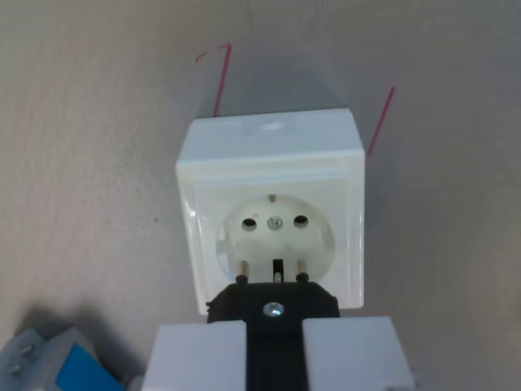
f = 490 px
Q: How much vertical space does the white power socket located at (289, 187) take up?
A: It stands 0.052 m high.
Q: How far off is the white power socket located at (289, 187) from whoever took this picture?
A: Around 0.152 m.
